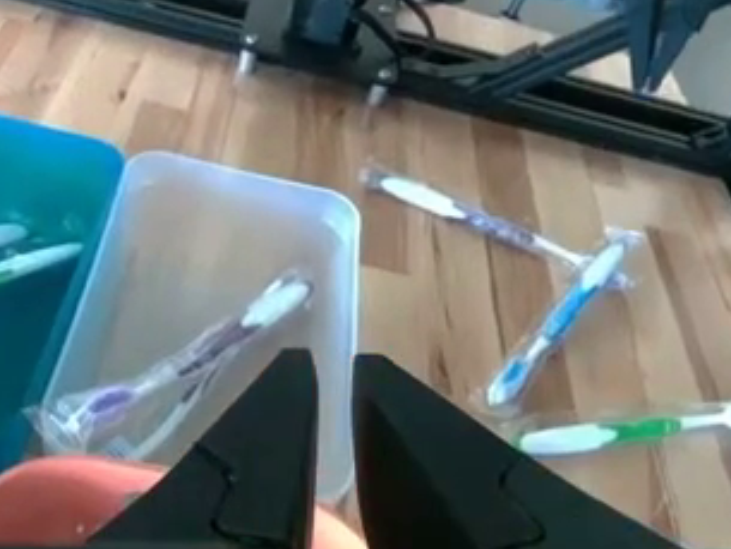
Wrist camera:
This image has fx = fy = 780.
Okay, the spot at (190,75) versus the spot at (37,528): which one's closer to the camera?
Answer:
the spot at (37,528)
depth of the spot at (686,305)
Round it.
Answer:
56 cm
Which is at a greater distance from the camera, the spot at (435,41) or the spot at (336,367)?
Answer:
the spot at (435,41)
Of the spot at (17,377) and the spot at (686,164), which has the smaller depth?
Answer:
the spot at (17,377)
